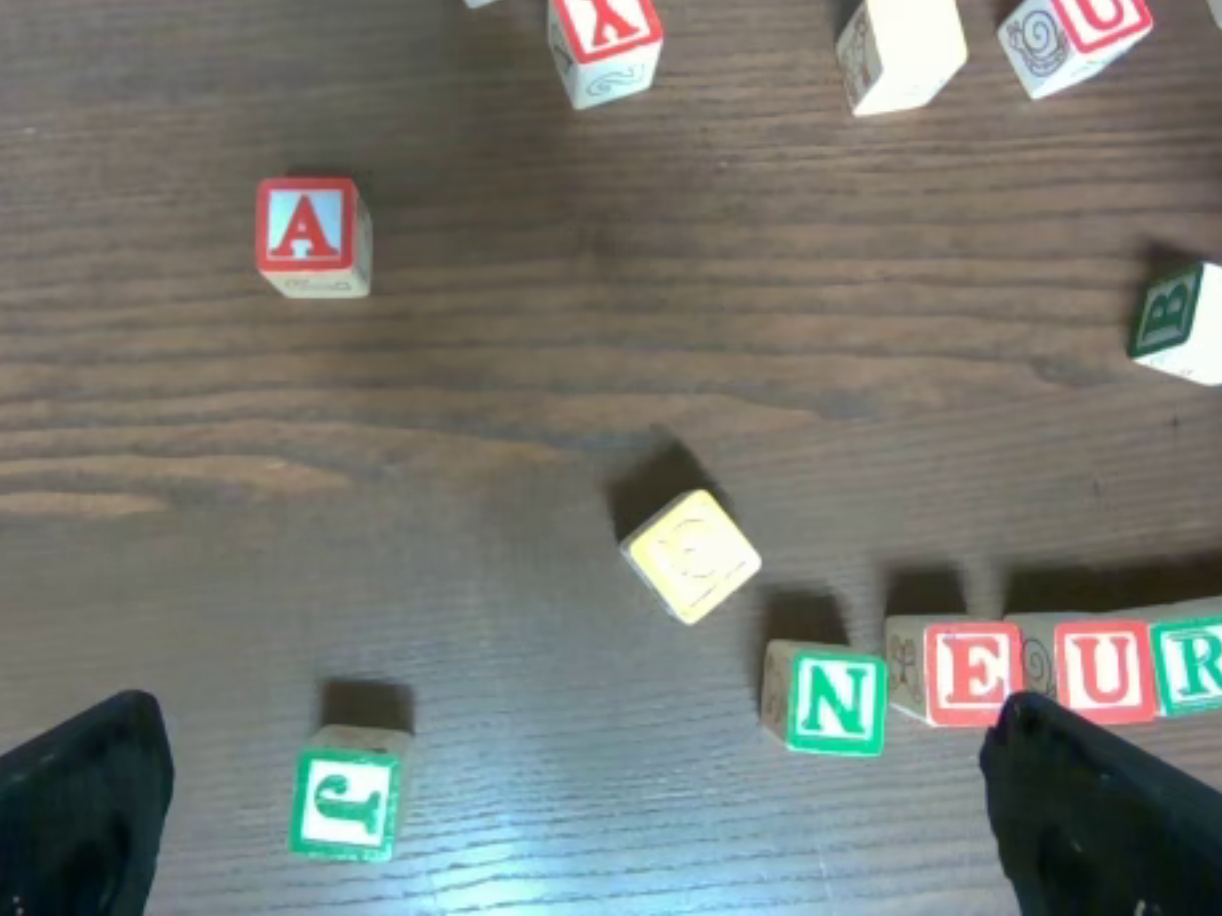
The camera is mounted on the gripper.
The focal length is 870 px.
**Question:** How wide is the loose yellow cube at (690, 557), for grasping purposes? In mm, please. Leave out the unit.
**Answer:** 32

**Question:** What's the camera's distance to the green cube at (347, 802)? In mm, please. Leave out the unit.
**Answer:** 248

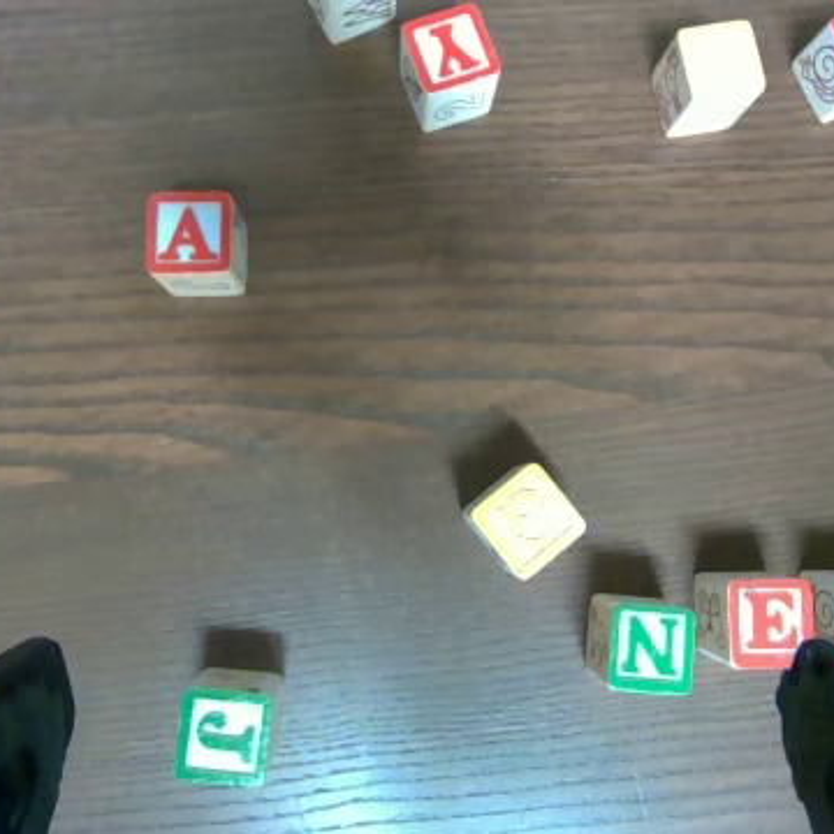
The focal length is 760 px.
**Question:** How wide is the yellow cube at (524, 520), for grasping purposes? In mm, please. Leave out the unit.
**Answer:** 32

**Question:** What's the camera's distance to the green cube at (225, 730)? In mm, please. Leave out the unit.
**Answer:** 248

